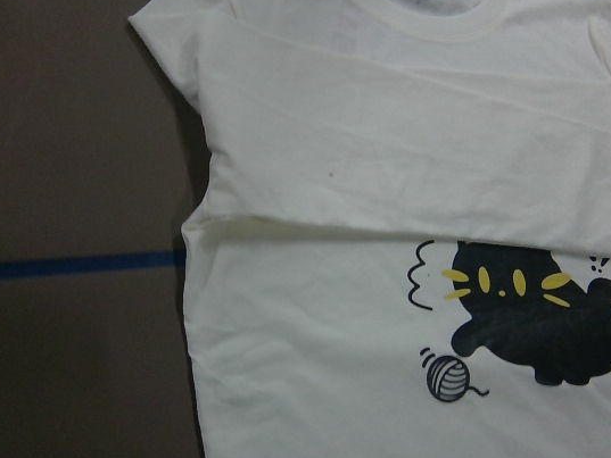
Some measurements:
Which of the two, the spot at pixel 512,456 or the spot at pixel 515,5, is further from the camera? the spot at pixel 515,5
